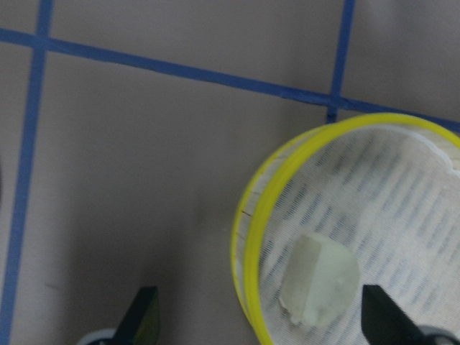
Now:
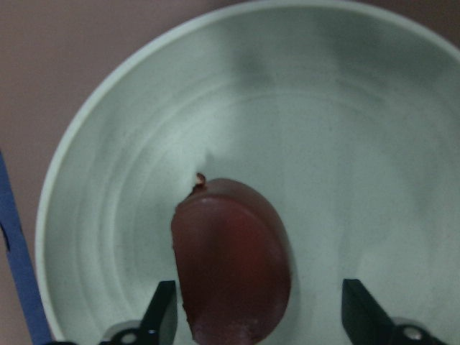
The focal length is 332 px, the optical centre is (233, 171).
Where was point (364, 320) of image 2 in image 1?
on the gripper
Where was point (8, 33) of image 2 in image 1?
out of view
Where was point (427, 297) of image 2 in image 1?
out of view
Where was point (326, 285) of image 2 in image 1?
out of view
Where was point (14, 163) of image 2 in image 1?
out of view
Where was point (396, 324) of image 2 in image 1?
on the gripper
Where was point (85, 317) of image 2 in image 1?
out of view
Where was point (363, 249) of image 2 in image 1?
out of view
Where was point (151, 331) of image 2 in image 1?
on the gripper
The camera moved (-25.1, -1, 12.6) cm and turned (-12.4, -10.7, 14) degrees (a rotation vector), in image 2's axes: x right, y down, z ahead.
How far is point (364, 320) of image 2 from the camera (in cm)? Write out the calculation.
Match in image 1: it moves with the camera, so can't triangulate
Depth by eye: about 12.4 cm
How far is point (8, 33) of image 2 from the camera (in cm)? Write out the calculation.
Match in image 1: out of view, so can't triangulate
Depth by eye: about 13.2 cm
